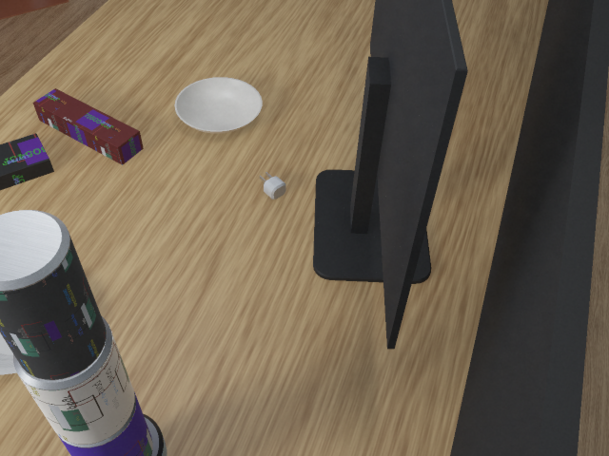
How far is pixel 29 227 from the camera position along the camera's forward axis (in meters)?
0.41

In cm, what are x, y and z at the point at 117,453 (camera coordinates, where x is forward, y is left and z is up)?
(58.5, 17.1, -20.7)

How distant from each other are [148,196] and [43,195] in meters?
0.16

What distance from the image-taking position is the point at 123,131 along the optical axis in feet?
3.40

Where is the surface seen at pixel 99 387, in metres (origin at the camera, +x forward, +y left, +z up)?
(0.500, 0.160, -0.125)

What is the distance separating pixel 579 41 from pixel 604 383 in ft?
3.71

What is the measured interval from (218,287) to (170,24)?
68.2 centimetres

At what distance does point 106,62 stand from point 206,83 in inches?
8.81

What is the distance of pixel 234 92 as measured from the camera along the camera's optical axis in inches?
45.49

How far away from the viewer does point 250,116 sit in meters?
1.11

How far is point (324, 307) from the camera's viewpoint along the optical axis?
0.87 metres

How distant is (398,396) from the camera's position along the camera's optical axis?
788mm

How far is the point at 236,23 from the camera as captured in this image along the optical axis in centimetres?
133.1

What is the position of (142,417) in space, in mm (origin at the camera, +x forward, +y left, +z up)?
(614, 156, -182)

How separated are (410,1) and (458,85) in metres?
0.24

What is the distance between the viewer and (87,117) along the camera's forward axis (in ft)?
3.47

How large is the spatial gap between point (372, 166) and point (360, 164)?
0.055ft

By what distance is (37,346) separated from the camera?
435 millimetres
